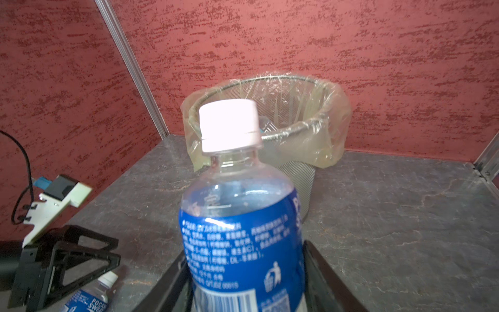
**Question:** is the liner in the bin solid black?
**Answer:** No, it's see-through.

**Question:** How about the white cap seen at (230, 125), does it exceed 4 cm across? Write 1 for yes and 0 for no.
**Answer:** 0

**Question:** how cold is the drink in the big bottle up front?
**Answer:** Can't tell its temperature from a photo.

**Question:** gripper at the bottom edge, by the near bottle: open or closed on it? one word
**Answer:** Closed

